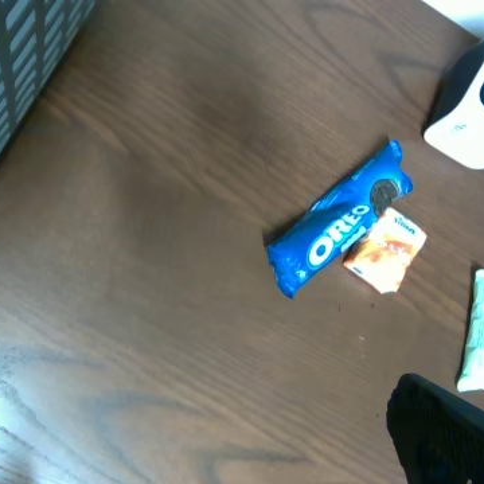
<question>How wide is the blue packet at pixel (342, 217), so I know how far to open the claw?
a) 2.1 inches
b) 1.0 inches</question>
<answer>a</answer>
